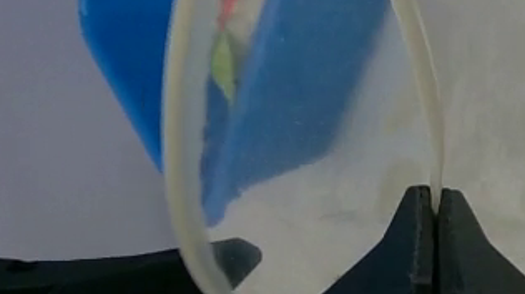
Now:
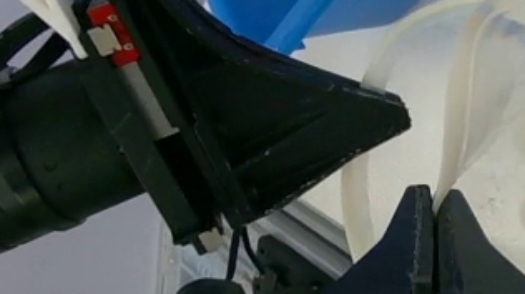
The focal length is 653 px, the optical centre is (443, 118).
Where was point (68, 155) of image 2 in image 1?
moved
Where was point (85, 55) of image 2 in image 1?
moved
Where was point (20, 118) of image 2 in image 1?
moved
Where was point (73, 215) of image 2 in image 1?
moved
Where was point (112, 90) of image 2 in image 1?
moved
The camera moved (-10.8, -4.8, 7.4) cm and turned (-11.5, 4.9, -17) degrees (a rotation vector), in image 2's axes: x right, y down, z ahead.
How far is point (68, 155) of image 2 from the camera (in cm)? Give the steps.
Same point in image 1: it moved, so can't triangulate
Estimated depth ≈ 21.8 cm
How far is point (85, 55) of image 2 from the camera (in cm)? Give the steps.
Same point in image 1: it moved, so can't triangulate
Estimated depth ≈ 20.5 cm
